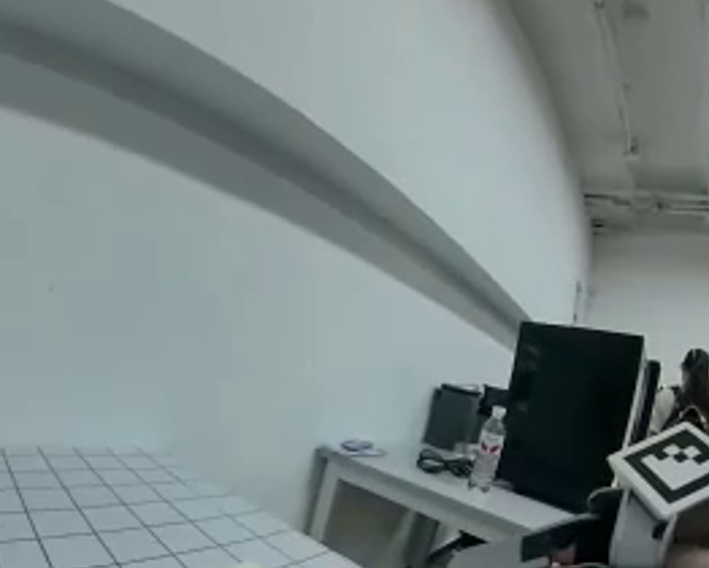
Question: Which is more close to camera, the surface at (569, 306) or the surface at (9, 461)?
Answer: The surface at (9, 461).

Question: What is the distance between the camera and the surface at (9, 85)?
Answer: 51 centimetres.

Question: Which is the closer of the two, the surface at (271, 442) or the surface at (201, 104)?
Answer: The surface at (201, 104).

